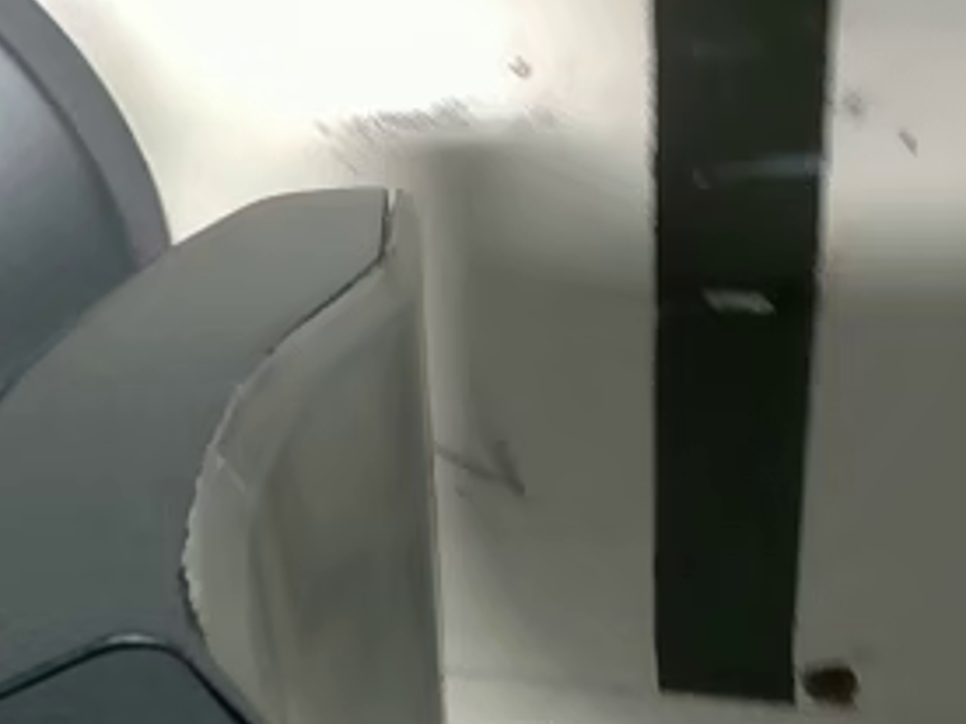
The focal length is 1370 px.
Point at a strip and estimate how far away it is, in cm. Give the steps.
Position in the image: (743, 117)
Edges: (653, 122), (824, 131)
Size in pixels = √((824 − 653)² + (131 − 122)²) = 171 px
Physical size ≈ 1.9 cm
Distance from the camera = focal length × physical size ÷ size in pixels = 1370 × 1.9 ÷ 171 = 15.2 cm
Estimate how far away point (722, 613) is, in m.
0.197
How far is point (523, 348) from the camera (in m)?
0.181
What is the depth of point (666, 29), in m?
0.155
